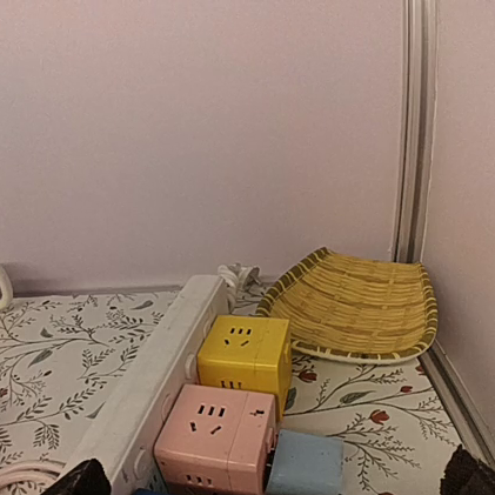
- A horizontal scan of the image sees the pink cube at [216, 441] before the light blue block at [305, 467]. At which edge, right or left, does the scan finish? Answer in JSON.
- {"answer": "right"}
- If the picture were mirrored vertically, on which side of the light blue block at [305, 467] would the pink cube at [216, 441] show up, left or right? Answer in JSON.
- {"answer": "left"}
